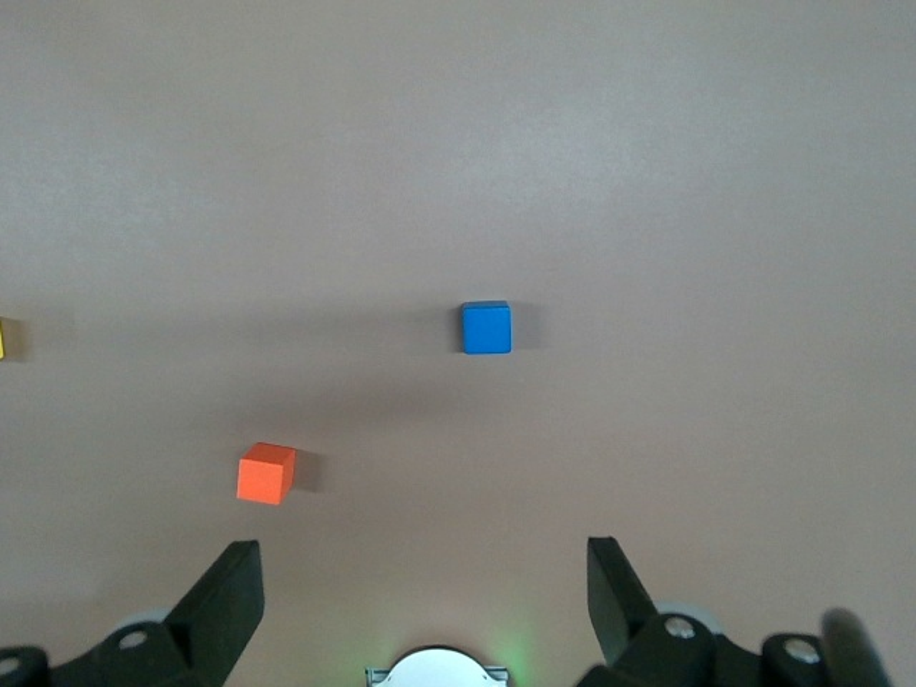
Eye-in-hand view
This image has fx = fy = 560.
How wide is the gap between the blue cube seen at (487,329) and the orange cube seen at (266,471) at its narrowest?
approx. 24.0 centimeters
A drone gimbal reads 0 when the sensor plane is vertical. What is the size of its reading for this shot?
approx. 78°
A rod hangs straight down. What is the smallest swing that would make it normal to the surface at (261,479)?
approx. 5°
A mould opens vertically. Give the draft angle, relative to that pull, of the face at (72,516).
approx. 90°
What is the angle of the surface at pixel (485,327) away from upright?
approx. 83°
